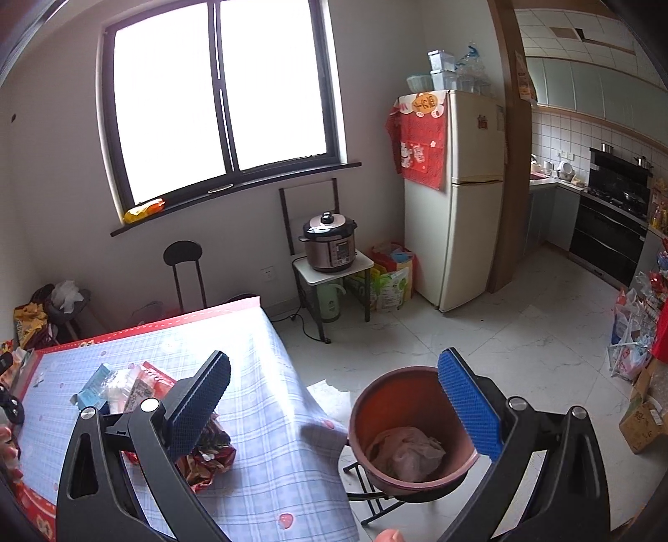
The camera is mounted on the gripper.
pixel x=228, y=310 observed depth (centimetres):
67.2
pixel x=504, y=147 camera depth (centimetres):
114.1
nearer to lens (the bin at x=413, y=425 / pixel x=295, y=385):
pixel x=295, y=385
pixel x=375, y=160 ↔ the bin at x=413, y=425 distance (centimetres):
152.8
